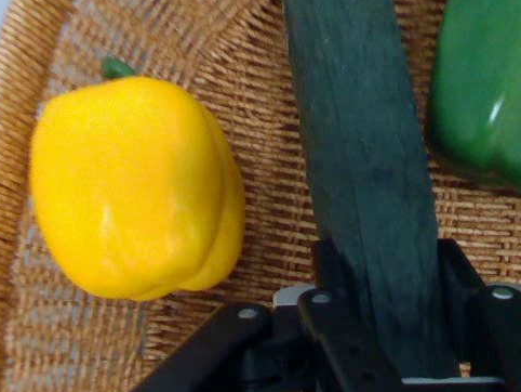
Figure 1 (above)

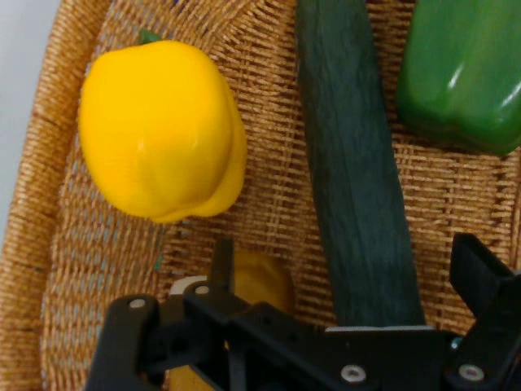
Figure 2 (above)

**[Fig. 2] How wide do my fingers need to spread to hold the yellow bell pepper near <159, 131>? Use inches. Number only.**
2.9

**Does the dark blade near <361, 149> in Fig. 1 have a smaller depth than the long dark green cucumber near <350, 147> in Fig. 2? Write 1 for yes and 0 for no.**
1

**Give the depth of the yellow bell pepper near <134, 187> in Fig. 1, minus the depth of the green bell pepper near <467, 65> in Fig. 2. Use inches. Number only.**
1.2

